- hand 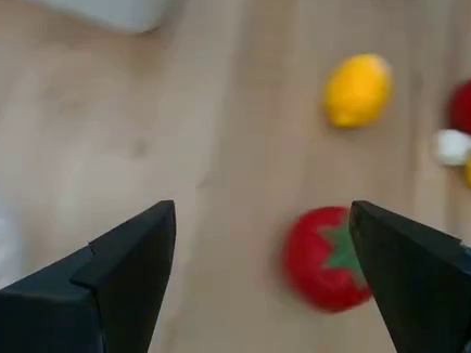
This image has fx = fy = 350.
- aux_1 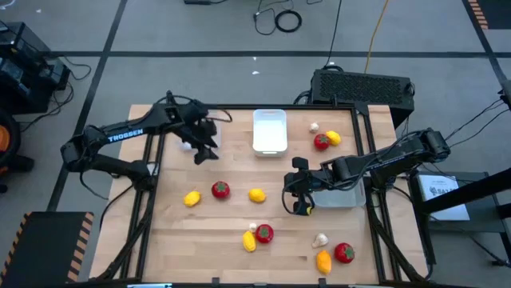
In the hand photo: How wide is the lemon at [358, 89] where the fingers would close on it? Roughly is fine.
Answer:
2 in
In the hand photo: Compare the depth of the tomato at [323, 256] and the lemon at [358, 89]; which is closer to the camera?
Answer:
The tomato
